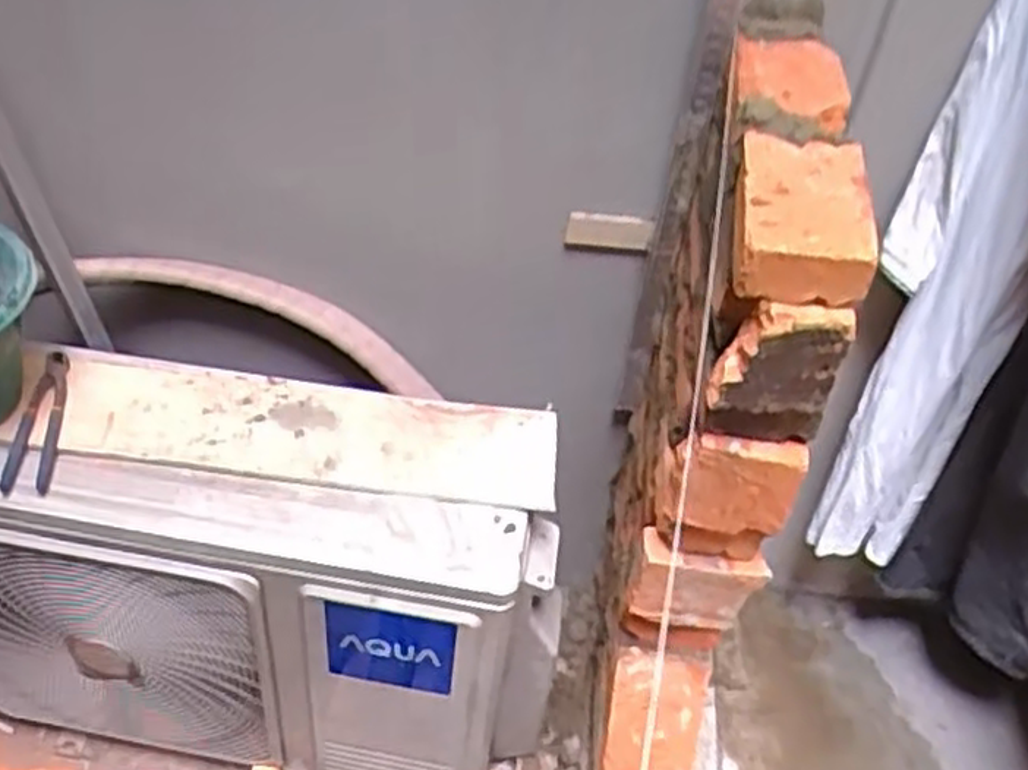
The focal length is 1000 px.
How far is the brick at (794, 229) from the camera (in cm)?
86.4
